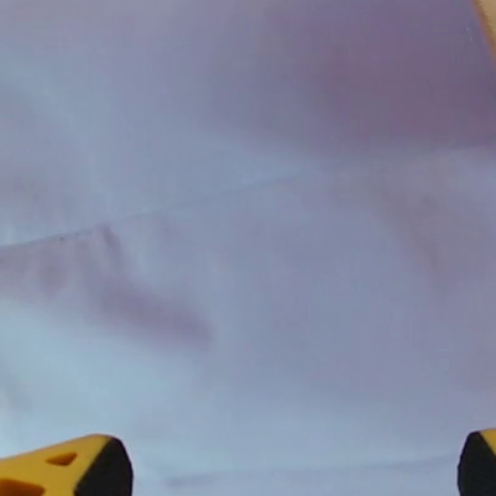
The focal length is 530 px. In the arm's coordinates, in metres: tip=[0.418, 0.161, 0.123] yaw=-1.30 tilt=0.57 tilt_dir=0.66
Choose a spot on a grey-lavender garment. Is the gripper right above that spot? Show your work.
Grey-lavender garment: at (200, 207)
Going straight down, the gripper lands at: (363, 343)
Offset right in the picture ~ -0.068 m
Offset up in the picture ~ 0.055 m
Picture right, in the arm's axes = (cos(yaw), sin(yaw)) = (cos(-1.30), sin(-1.30)) = (0.267, -0.964)
Picture up, in the arm's axes = (-sin(yaw), cos(yaw)) = (0.964, 0.267)
Move = offset right * picture right + offset up * picture up = -0.068 * (0.267, -0.964) + 0.055 * (0.964, 0.267) = (0.035, 0.080) m
Target = tip + move = (0.418, 0.161) + (0.035, 0.080) = (0.453, 0.241) m
Length of the move = sqrt(0.035**2 + 0.080**2) = 0.087 m
Lined up (within 0.02 m)? 0.087 >= 0.02, so no
